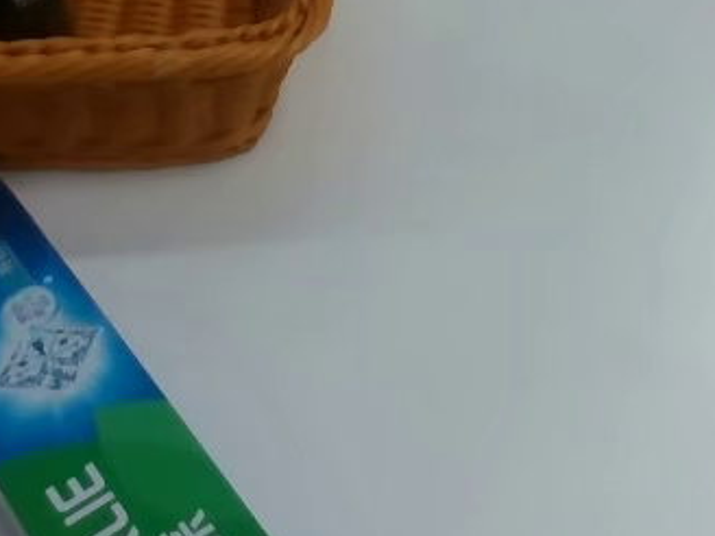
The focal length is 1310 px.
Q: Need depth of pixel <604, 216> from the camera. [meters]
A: 0.523 m.
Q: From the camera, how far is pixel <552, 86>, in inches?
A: 22.5 in.
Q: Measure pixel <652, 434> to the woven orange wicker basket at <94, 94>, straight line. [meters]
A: 0.237 m.
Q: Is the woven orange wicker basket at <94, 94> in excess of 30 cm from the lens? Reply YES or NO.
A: YES.
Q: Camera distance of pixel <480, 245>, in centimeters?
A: 51.8 cm.
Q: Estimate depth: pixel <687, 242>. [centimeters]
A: 51.2 cm.
